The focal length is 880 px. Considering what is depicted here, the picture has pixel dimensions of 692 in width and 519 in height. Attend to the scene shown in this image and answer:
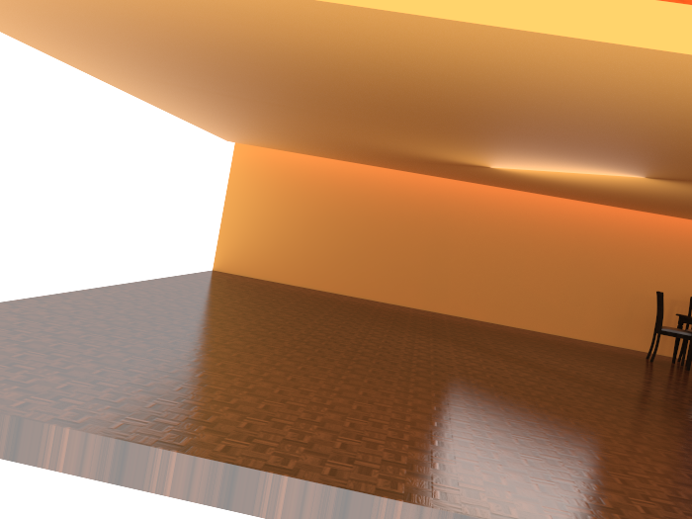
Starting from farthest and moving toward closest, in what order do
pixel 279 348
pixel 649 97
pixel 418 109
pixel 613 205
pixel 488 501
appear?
pixel 613 205 > pixel 279 348 > pixel 418 109 > pixel 649 97 > pixel 488 501

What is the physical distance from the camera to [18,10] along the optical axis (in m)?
4.37

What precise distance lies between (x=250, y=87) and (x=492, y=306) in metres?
6.45

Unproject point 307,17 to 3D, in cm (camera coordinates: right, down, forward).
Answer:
(-15, -96, 343)

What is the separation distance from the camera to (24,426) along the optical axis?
3280mm

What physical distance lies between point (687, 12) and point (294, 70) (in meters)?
2.28

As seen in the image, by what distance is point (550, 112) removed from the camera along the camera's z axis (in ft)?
15.4

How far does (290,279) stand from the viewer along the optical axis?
459 inches

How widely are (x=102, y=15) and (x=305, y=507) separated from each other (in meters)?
2.48

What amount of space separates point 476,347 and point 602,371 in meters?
1.18

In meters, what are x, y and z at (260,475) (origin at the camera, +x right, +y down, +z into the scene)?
(-0.31, 0.79, 3.20)

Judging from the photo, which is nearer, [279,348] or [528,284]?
[279,348]

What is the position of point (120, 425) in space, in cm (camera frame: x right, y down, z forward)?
(-89, 65, 344)

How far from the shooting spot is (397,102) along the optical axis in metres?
5.29

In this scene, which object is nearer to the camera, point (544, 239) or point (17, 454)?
point (17, 454)

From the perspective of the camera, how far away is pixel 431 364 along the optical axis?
6.71 m

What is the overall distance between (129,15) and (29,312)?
2.46 meters

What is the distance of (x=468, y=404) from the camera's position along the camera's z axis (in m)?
5.29

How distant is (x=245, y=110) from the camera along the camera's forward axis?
7.19 m

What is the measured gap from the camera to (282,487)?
3.20m

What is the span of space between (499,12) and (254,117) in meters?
4.75

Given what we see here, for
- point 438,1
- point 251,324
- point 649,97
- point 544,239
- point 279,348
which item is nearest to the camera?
point 438,1

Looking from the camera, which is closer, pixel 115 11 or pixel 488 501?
pixel 488 501
